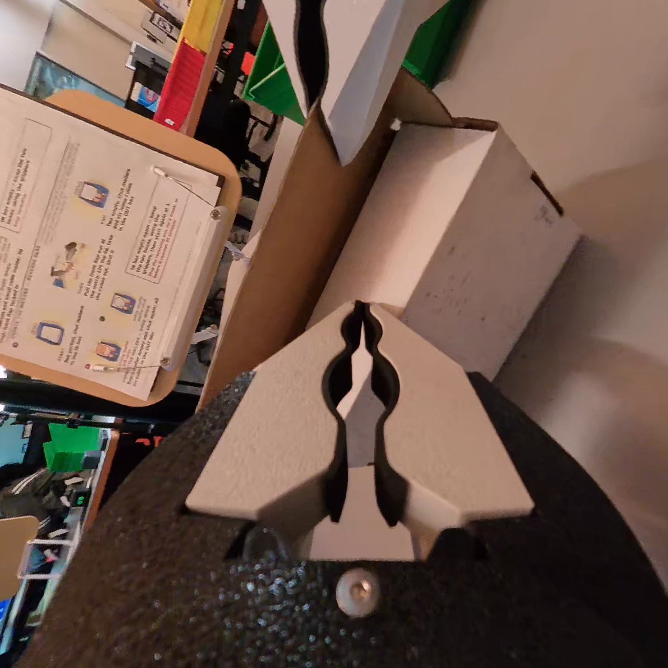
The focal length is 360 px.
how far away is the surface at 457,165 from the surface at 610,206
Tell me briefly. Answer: I'd say 109 mm.
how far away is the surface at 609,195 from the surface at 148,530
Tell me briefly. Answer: I'd say 238 mm.
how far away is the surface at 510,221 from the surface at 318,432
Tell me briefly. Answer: I'd say 122 mm.
